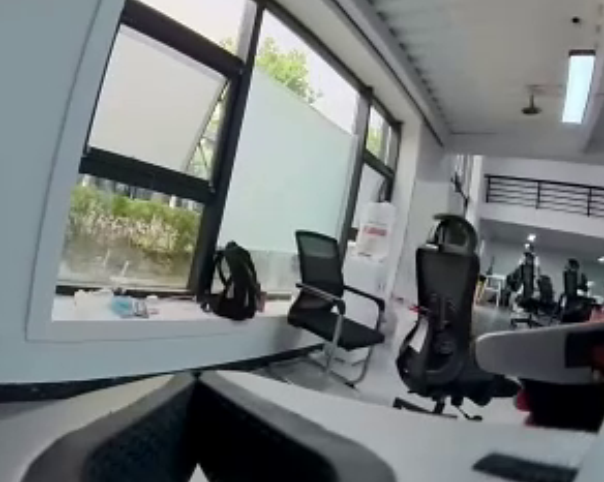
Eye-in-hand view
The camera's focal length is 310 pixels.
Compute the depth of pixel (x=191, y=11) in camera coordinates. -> Depth: 1511 millimeters.
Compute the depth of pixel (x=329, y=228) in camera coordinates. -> Depth: 3000 millimeters.
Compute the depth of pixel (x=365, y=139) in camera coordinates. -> Depth: 3150 millimeters.
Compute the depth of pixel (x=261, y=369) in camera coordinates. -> Depth: 2052 millimeters.
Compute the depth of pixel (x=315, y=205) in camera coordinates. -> Depth: 2753 millimeters.
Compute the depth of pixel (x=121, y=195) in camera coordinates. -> Depth: 1361 millimeters.
